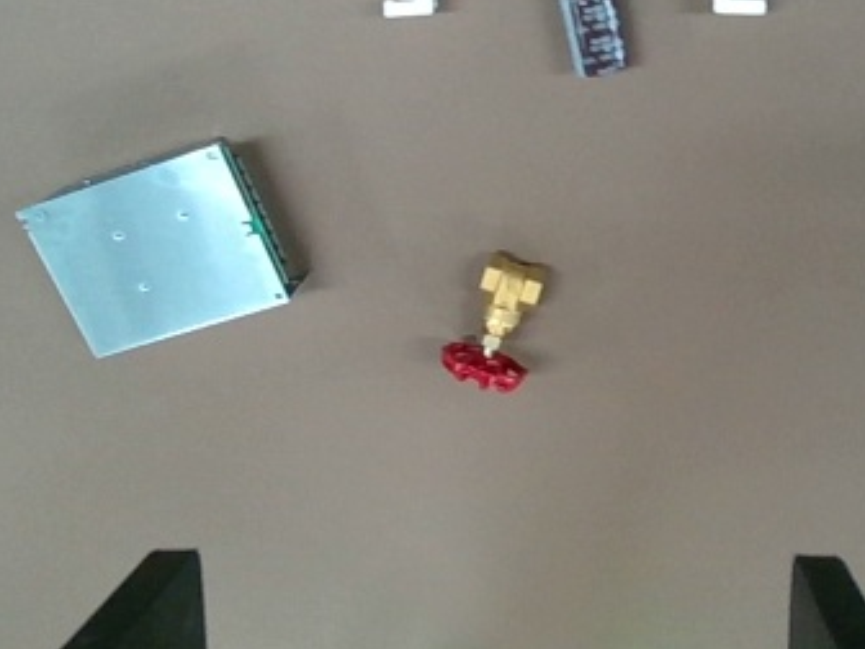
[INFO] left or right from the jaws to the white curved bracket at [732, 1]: right
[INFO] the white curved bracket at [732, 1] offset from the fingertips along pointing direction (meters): 0.361
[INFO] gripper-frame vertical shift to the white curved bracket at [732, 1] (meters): up by 0.150
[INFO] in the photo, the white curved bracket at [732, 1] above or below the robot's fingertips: above
